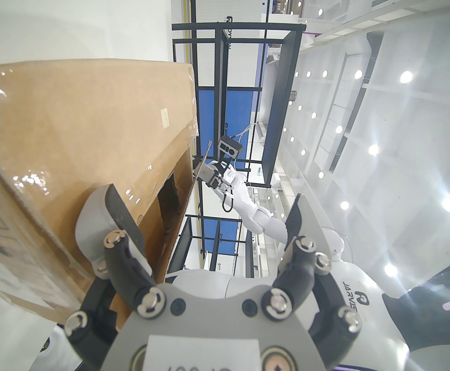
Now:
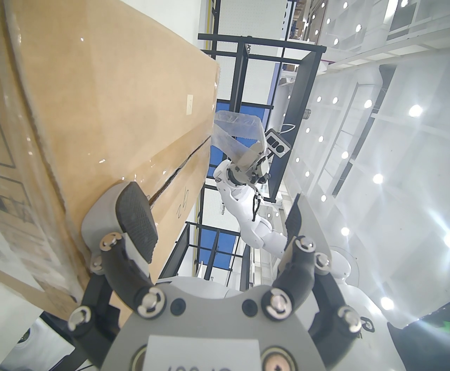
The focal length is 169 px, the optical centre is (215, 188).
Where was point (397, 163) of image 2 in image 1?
[392, 133]
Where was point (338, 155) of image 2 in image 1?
[332, 130]
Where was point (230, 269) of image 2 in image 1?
[235, 255]
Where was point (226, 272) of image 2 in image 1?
[233, 257]
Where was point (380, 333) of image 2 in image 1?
[375, 305]
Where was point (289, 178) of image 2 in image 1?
[286, 159]
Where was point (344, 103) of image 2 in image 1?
[334, 76]
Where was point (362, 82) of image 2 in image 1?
[351, 52]
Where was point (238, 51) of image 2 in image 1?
[217, 38]
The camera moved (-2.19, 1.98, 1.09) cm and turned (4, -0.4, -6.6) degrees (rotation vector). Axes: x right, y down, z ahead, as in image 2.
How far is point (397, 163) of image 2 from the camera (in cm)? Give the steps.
Same point in image 1: (392, 133)
Lens distortion: too large to triangulate
Depth ≈ 336.9 cm
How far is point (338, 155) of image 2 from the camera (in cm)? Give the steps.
Same point in image 1: (332, 130)
Lens distortion: small
With the camera's turn undone = (332, 130) rotated by (-4, 0.4, 6.6) degrees = (337, 156)
Disparity in x = 337 − 338 = -1 px, too small to triangulate
Depth ≈ 458.9 cm
